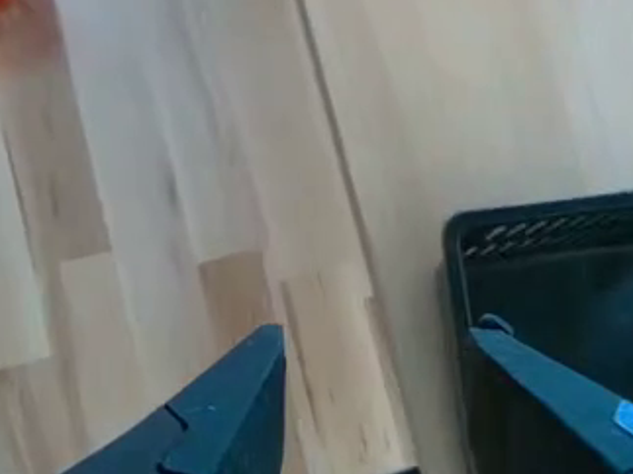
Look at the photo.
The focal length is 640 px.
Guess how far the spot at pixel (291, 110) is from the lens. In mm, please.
Roughly 395 mm from the viewpoint.
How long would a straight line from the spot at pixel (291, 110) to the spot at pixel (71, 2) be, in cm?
Approximately 14.6 cm.
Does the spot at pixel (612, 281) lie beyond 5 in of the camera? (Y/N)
Y
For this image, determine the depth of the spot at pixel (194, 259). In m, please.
0.373 m or so.
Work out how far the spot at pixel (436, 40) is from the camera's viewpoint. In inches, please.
Roughly 10.0 in from the viewpoint.
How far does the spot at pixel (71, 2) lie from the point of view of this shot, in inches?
Around 14.9 in.
